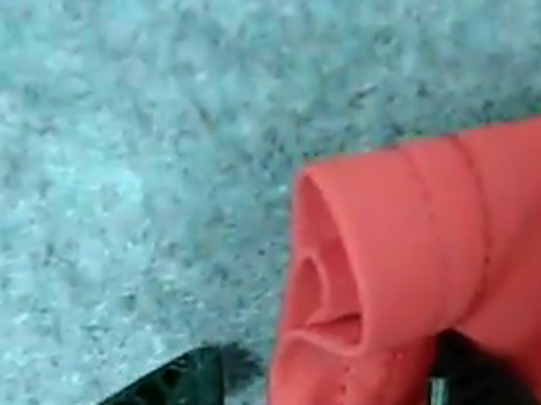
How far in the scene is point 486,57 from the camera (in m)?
0.10

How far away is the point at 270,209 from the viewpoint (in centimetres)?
11.2

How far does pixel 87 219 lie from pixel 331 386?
1.46 inches

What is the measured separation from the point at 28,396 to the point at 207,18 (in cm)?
5.9

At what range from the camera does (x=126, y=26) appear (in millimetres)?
102

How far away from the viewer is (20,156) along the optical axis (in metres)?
0.11

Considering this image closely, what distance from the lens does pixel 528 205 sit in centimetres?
10.1

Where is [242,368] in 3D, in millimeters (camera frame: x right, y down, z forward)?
(-4, 23, 122)

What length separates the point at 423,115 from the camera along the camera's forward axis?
0.11 meters

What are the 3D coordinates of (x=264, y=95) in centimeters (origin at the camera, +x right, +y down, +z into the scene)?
(-0.1, -1.3, 10.6)

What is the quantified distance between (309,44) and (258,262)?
29mm

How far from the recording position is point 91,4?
0.10 meters

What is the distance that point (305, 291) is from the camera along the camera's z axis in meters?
0.11

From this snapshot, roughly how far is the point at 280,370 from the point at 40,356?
0.111ft

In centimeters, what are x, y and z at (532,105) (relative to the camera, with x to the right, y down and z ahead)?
(3.1, -1.1, 10.6)

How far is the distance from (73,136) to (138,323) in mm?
27

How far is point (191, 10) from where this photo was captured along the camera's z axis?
102 millimetres

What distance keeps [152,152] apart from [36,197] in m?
0.02
